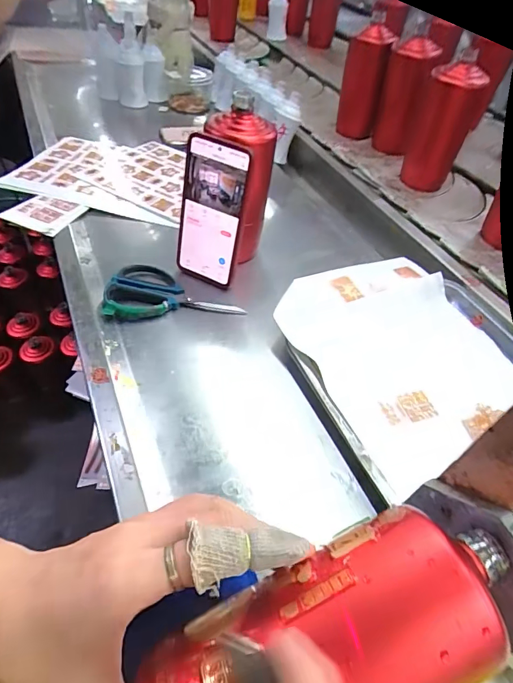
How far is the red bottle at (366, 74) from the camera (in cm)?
81.4
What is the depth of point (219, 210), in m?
0.483
